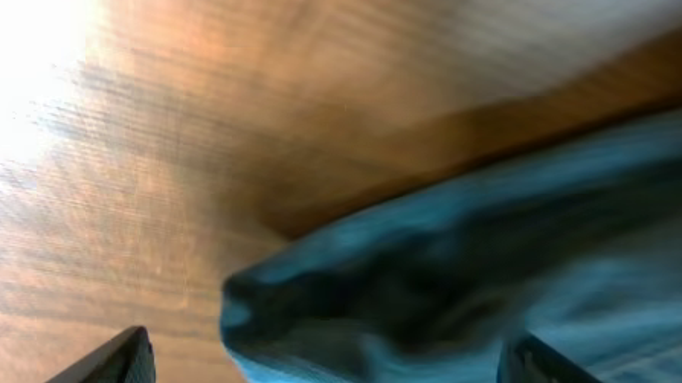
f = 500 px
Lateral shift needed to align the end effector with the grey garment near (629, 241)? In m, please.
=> right by 0.074 m
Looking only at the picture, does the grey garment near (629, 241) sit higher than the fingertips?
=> yes
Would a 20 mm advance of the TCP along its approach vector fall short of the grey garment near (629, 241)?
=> yes
